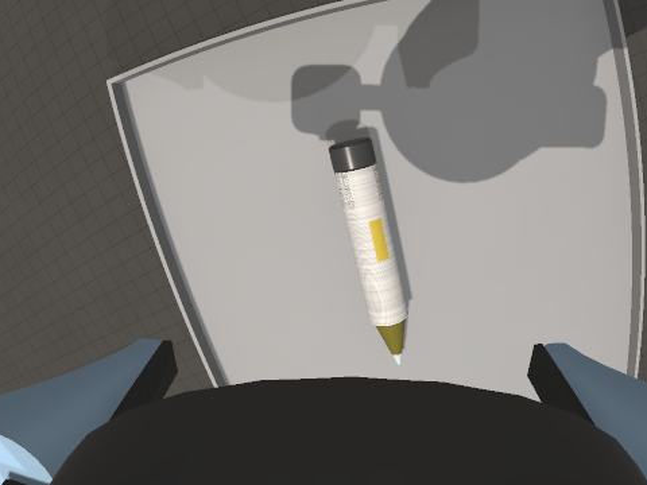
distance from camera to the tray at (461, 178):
19cm
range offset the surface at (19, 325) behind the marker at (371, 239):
6cm
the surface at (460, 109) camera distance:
18cm
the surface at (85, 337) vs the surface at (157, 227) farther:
The surface at (85, 337)
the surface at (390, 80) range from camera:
18cm
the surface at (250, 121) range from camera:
19cm
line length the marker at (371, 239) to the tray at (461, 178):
5cm
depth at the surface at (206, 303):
22cm
